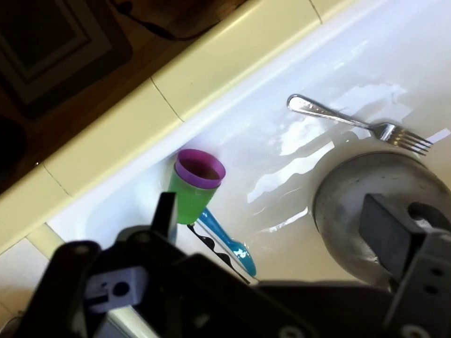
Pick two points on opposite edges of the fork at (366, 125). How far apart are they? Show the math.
True size: about 22.1 cm
Opposite edges: (288, 99), (430, 147)
Size in the image = sqrt((430 - 288)^2 + (147 - 99)^2) = 150 px
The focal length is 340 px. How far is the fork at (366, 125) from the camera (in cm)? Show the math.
Depth = focal length * true size / size in the image = 340 * 22.1 / 150 = 50.1 cm
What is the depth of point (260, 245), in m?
0.60
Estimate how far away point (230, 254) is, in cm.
61.5
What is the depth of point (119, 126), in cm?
35.6
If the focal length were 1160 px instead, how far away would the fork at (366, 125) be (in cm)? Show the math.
Depth = focal length * true size / size in the image = 1160 * 22.1 / 150 = 170.9 cm
